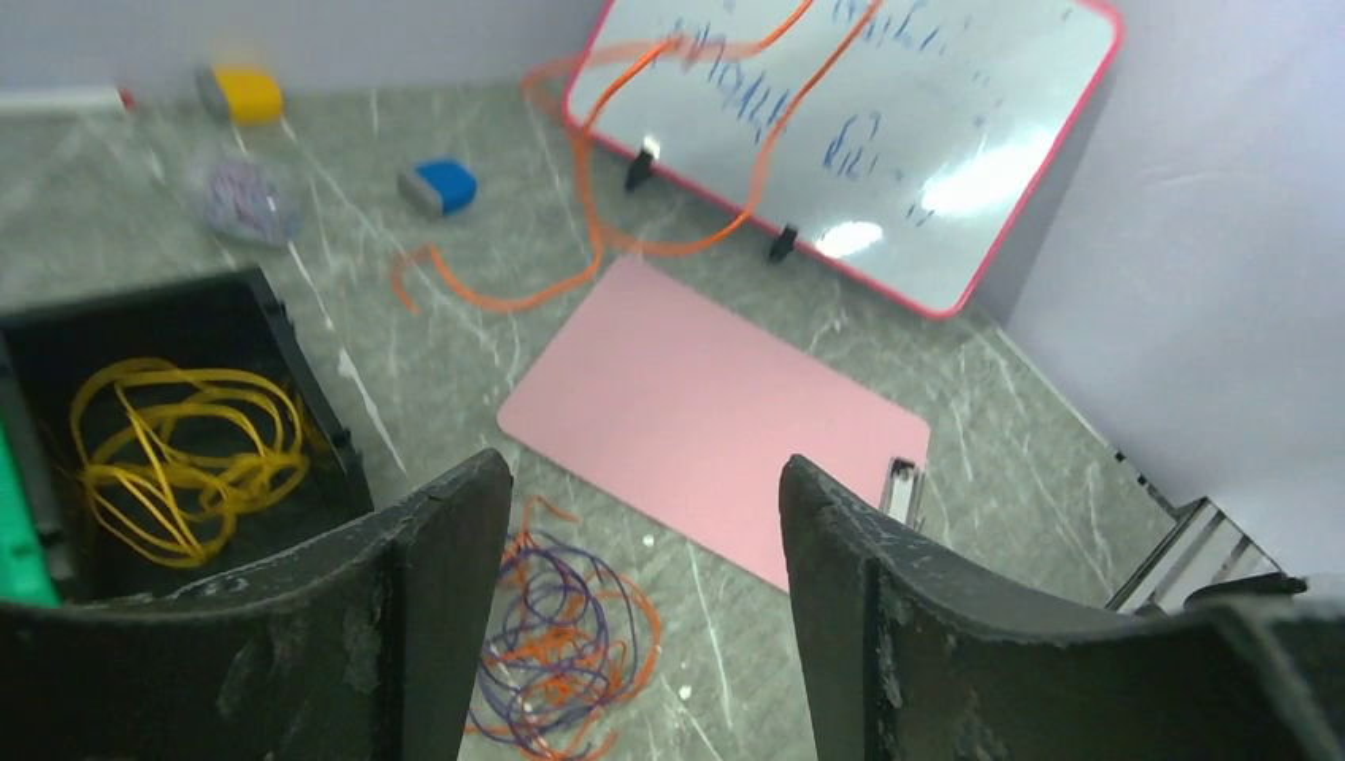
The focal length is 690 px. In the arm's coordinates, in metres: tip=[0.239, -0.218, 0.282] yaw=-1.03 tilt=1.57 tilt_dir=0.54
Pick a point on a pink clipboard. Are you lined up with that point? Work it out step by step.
Pink clipboard: at (670, 403)
Where the gripper would land if it went straight down: (477, 731)
Offset right in the picture ≈ 0.101 m
Offset up in the picture ≈ 0.234 m
Picture right, in the arm's axes = (cos(yaw), sin(yaw)) = (cos(-1.03), sin(-1.03)) = (0.515, -0.857)
Picture up, in the arm's axes = (-sin(yaw), cos(yaw)) = (0.857, 0.515)
Move = offset right * picture right + offset up * picture up = 0.101 * (0.515, -0.857) + 0.234 * (0.857, 0.515) = (0.253, 0.034) m
Goal = tip + move = (0.239, -0.218) + (0.253, 0.034) = (0.492, -0.184) m
Length of the move = sqrt(0.253^2 + 0.034^2) = 0.255 m
Lined up (within 0.02 m)? 0.255 >= 0.02, so no
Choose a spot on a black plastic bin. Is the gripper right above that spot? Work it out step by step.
Black plastic bin: at (199, 324)
Where the gripper would land if it went straight down: (477, 731)
Offset right in the picture ≈ -0.191 m
Offset up in the picture ≈ 0.178 m
Picture right, in the arm's axes = (cos(yaw), sin(yaw)) = (cos(-1.03), sin(-1.03)) = (0.515, -0.857)
Picture up, in the arm's axes = (-sin(yaw), cos(yaw)) = (0.857, 0.515)
Move = offset right * picture right + offset up * picture up = -0.191 * (0.515, -0.857) + 0.178 * (0.857, 0.515) = (0.054, 0.255) m
Goal = tip + move = (0.239, -0.218) + (0.054, 0.255) = (0.293, 0.037) m
Length of the move = sqrt(0.054^2 + 0.255^2) = 0.261 m
Lined up (within 0.02 m)? 0.261 >= 0.02, so no
